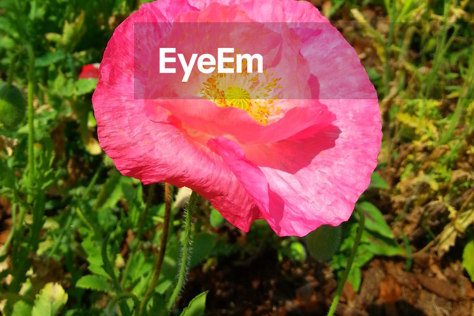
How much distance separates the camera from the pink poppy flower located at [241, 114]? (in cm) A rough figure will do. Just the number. 19
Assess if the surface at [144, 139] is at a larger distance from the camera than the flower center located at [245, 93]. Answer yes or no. No
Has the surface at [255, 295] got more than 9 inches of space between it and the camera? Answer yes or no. Yes
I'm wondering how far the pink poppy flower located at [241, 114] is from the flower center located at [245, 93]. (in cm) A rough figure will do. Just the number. 4
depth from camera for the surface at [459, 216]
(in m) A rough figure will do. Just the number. 0.36
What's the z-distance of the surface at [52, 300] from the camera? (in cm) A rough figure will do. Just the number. 27
